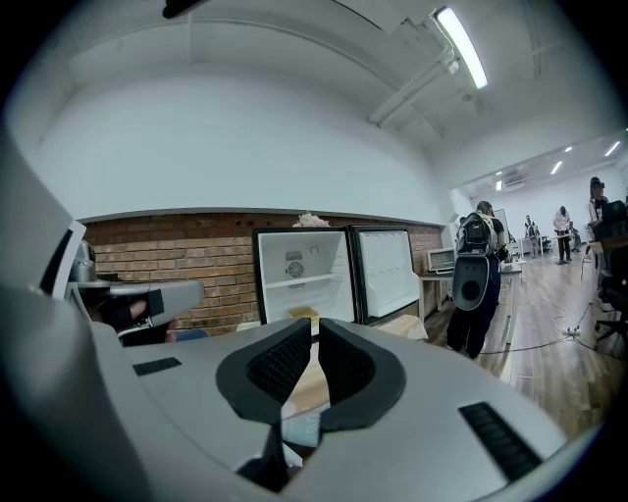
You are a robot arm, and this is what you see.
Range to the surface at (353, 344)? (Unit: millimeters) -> 68 millimeters, roughly.
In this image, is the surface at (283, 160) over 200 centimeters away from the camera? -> No
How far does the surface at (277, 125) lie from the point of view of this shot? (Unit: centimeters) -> The depth is 95.0 centimeters.
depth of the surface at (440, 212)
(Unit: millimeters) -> Roughly 2189 millimeters.
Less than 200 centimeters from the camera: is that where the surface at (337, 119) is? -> Yes
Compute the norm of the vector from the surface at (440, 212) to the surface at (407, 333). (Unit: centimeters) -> Somewhere around 265.1 centimeters.
